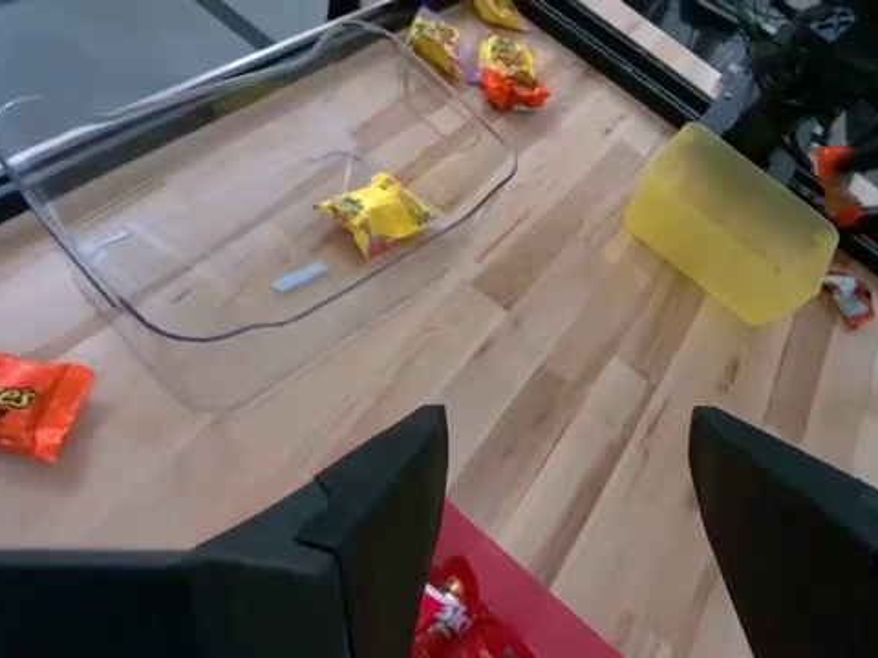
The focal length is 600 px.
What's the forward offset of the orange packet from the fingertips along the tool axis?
Approx. 173 millimetres.
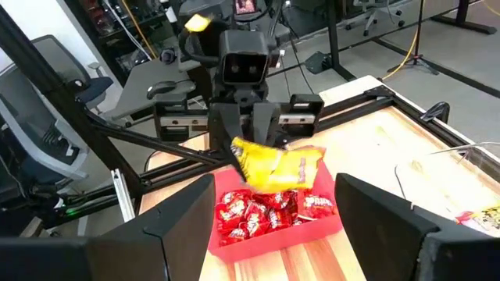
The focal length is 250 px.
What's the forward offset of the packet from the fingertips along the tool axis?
Approx. 74 millimetres.
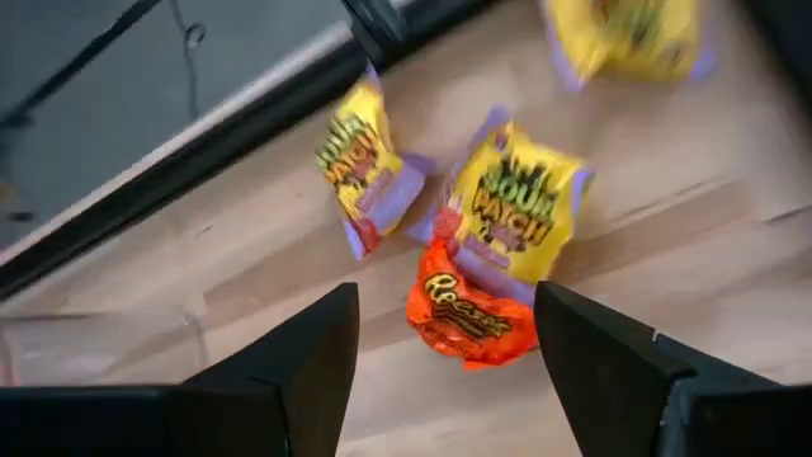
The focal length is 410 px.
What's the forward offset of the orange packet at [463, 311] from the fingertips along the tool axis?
Approx. 64 millimetres.
